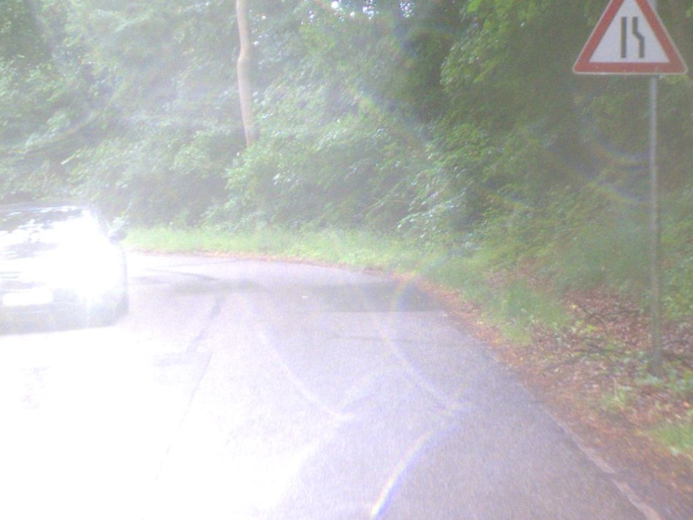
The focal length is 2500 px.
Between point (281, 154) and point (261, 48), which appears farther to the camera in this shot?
point (261, 48)

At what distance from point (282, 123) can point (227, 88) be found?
26.7ft

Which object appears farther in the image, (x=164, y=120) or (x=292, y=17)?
(x=164, y=120)

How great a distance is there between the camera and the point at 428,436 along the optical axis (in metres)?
15.1

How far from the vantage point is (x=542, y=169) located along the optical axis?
1930 inches

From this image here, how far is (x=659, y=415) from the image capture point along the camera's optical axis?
15715mm

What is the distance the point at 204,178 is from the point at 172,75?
3936mm

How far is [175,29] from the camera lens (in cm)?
7785

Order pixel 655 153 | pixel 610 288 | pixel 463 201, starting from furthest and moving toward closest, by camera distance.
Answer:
pixel 463 201
pixel 655 153
pixel 610 288

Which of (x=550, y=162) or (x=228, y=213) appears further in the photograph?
(x=228, y=213)

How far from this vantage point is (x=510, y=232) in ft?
163

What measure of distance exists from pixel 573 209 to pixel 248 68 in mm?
26592

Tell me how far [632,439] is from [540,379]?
173 inches

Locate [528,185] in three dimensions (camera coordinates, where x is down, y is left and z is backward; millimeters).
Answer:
(-1440, -3525, -48608)

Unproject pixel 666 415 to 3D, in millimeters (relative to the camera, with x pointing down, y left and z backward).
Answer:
(955, -1990, -15581)

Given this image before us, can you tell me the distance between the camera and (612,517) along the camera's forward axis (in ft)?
37.8

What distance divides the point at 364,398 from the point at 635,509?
5.82 meters

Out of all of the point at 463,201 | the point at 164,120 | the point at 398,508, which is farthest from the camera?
the point at 164,120

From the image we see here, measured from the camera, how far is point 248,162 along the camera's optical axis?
70.4 metres

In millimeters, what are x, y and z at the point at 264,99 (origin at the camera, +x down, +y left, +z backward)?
(-4466, 2290, -70139)

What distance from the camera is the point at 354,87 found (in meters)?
67.2

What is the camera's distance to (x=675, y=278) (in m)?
27.6

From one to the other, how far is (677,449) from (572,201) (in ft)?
109
